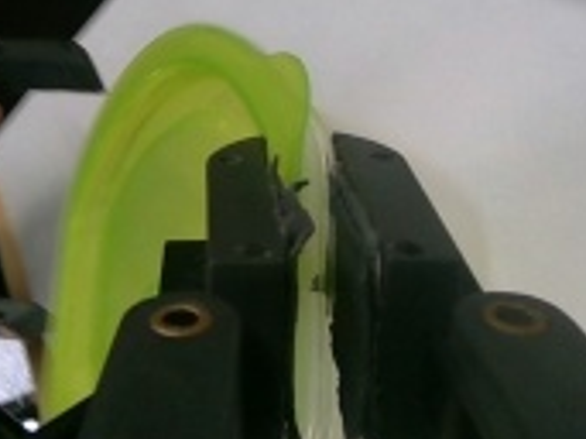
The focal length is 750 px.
greater camera distance (point (269, 334), point (49, 190)) - Point (49, 190).
point (269, 334)–point (39, 204) distance - 320 mm.
true distance point (80, 108) to point (574, 142) - 271 mm.
point (80, 108) depth estimate - 390 mm.
point (532, 217) observed depth - 198 mm.
larger camera distance point (574, 142) or point (39, 204) - Point (39, 204).
